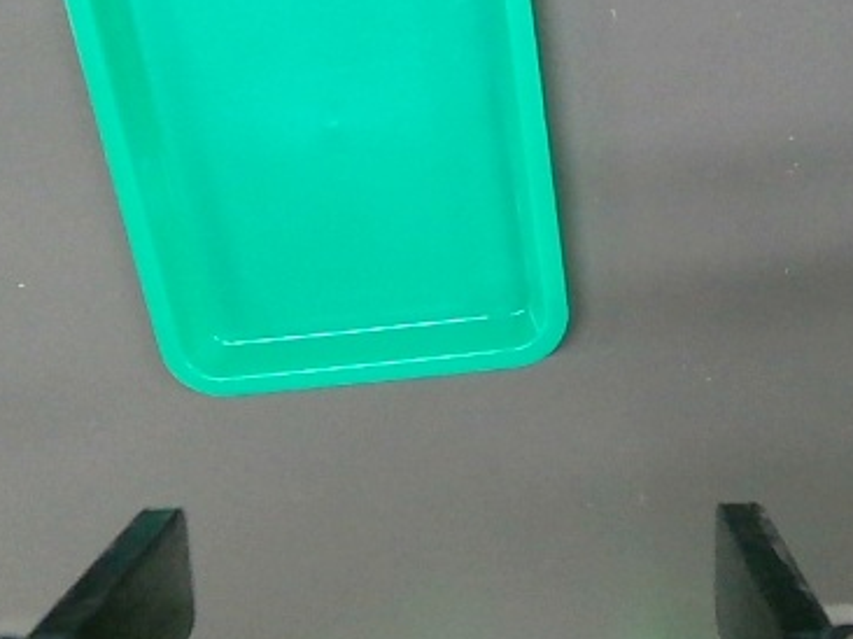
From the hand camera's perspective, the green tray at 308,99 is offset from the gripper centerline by 0.104 m up.
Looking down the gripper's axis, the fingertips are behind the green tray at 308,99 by 0.400 m.
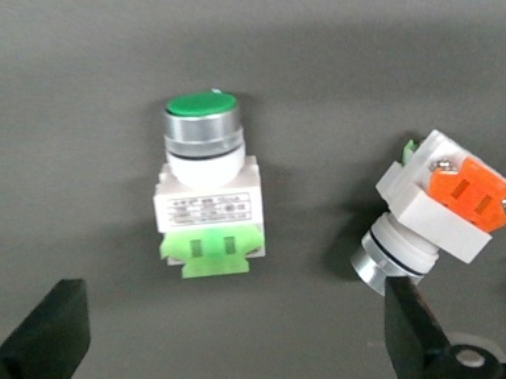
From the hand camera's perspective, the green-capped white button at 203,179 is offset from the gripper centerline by 0.040 m up.
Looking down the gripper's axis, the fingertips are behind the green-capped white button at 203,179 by 0.017 m.
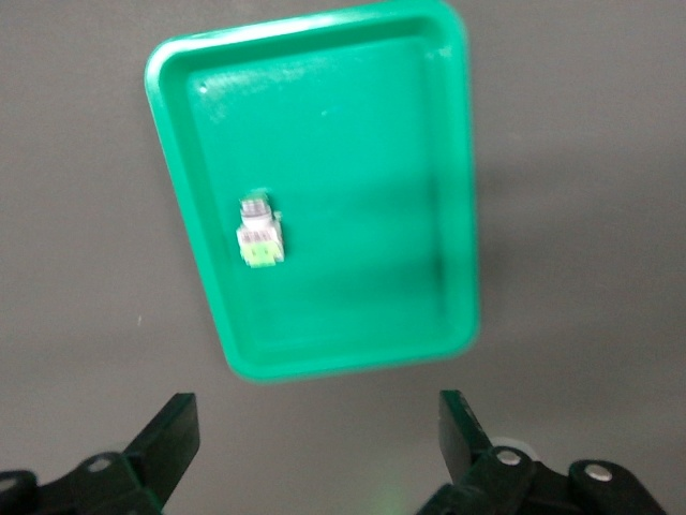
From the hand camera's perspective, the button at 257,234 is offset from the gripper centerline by 0.068 m up.
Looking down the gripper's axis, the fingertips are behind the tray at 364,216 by 0.257 m.
